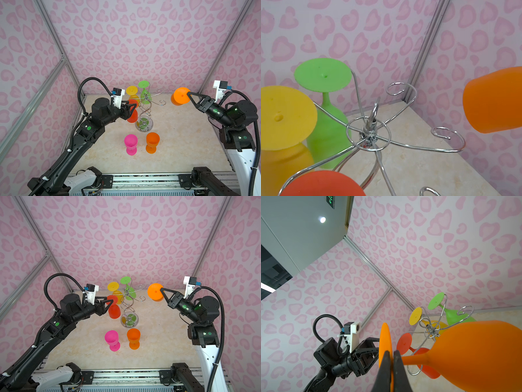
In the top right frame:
(1) Assess if pixel 495,168 is at a larger distance from the camera than pixel 360,28. Yes or no?
Solution: Yes
(2) How much farther off is pixel 427,44 than pixel 364,54?
Solution: 16.9 centimeters
(3) Which is at a greater distance from the camera, pixel 469,169 or pixel 427,110?
Solution: Pixel 427,110
(4) Now find how far pixel 360,28 is from pixel 454,26.
Solution: 38.4 centimeters
(5) Looking at this photo, what's the depth of pixel 454,26?
Solution: 79.4 centimeters
(6) Estimate how far pixel 364,54 lies from pixel 427,110 in the physical scene.
Solution: 41.3 centimeters
